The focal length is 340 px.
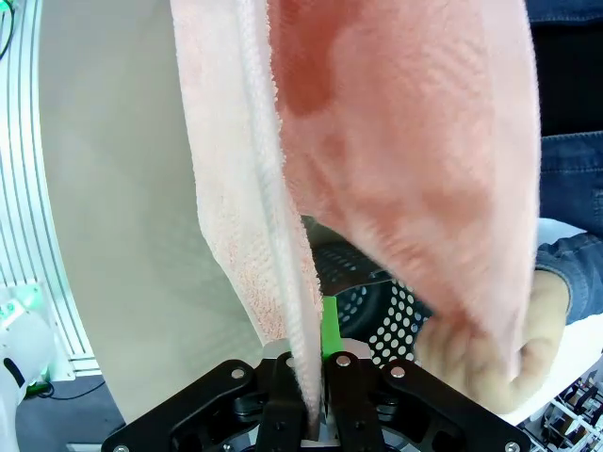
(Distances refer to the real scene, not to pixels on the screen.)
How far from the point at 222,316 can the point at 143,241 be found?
17.4 centimetres

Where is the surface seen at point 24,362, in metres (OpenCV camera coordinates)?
(-0.518, 0.242, 0.449)

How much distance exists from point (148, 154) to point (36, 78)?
0.357m

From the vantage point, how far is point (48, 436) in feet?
4.792

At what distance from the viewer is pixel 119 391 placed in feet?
1.663

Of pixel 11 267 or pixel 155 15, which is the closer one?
pixel 155 15

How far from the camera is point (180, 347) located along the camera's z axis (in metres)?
0.522

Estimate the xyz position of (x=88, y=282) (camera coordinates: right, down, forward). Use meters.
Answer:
(-0.335, 0.079, 0.457)

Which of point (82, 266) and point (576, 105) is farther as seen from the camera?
point (82, 266)

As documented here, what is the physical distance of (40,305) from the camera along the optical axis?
0.553m

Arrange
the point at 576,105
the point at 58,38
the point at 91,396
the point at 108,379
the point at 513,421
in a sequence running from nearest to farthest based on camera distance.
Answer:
the point at 576,105 → the point at 58,38 → the point at 108,379 → the point at 513,421 → the point at 91,396

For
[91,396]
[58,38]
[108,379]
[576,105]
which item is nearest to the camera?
[576,105]

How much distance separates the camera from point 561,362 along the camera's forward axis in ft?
3.089

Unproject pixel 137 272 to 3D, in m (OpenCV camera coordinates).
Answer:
(-0.252, 0.061, 0.476)

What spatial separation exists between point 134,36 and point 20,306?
57.5 cm

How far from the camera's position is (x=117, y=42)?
39.0 cm

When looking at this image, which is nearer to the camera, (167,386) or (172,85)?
(172,85)

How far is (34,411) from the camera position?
140.8 cm

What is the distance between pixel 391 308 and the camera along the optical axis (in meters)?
0.570

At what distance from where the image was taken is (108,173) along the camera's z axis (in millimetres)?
433

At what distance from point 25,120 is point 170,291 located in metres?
0.459

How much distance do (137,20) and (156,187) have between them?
259mm

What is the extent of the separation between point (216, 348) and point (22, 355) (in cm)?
39.1
